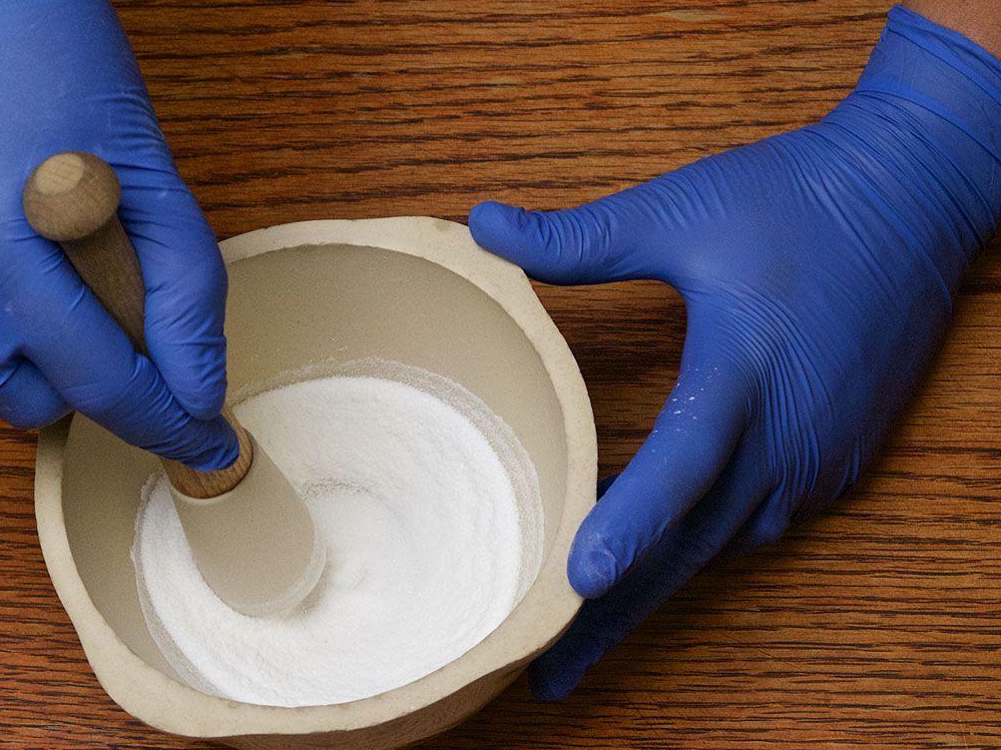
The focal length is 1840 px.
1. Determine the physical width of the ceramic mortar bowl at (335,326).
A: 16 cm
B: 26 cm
A: 16 cm
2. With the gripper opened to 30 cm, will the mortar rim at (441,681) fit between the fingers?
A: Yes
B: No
A: Yes
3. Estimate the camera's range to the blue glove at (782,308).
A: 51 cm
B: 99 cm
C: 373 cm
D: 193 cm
A: 51 cm
